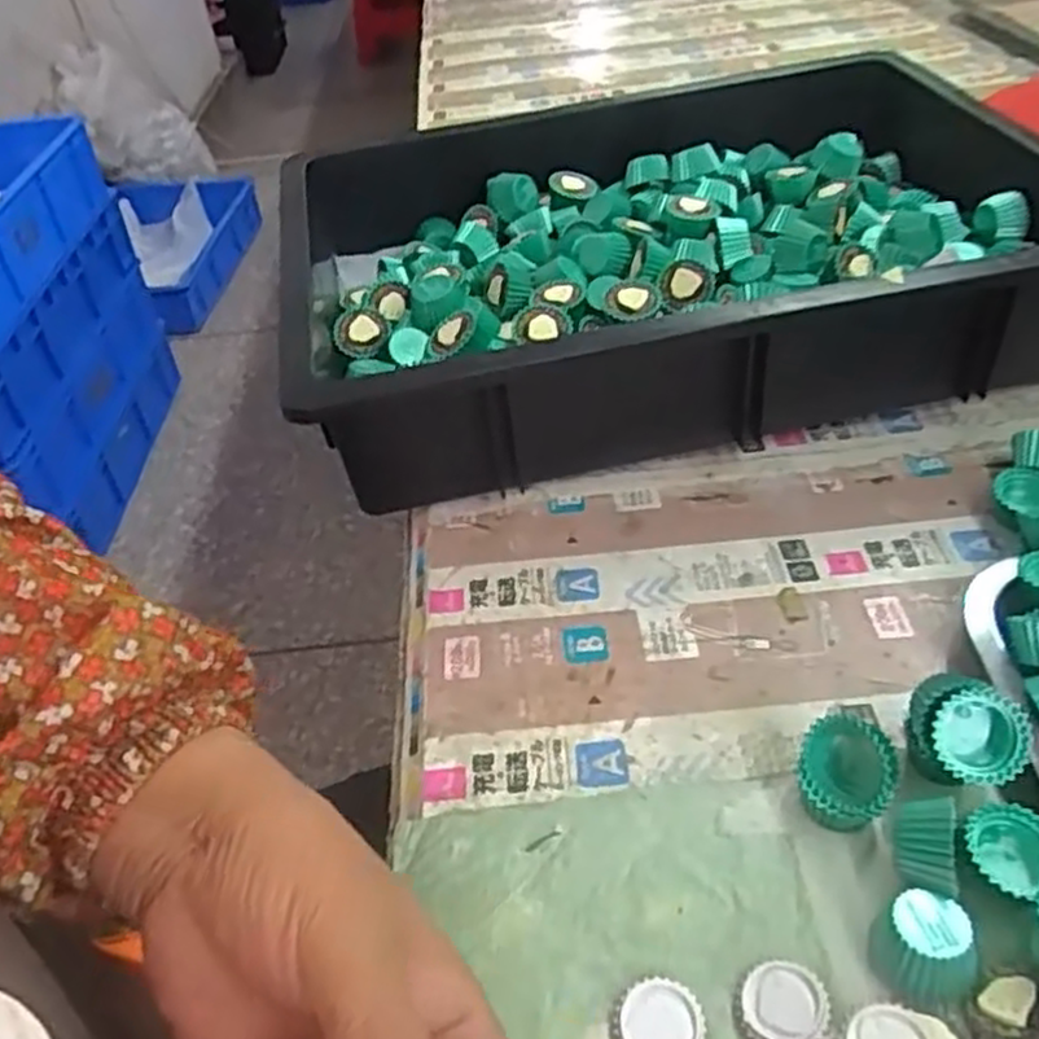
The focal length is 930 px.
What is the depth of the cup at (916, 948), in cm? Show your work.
Edges: (923, 889), (923, 1007)
Real span: about 3.7 cm
Span in the image = 1007 - 889 = 118 px
Depth = focal length * real span / span in the image = 930 * 3.7 / 118 = 29.2 cm
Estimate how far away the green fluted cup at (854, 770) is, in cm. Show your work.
Edges: (847, 709), (847, 831)
Real span: about 4.4 cm
Span in the image = 831 - 709 = 122 px
Depth = focal length * real span / span in the image = 930 * 4.4 / 122 = 33.5 cm
